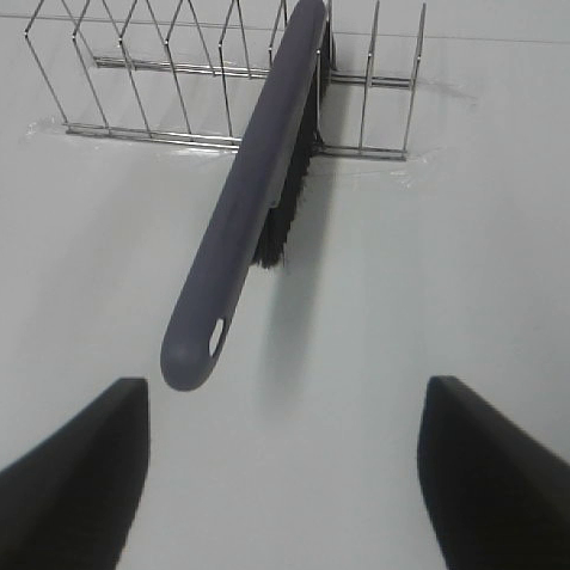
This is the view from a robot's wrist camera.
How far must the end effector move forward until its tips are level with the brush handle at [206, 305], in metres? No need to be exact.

Roughly 0.18 metres

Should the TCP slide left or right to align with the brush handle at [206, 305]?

Left

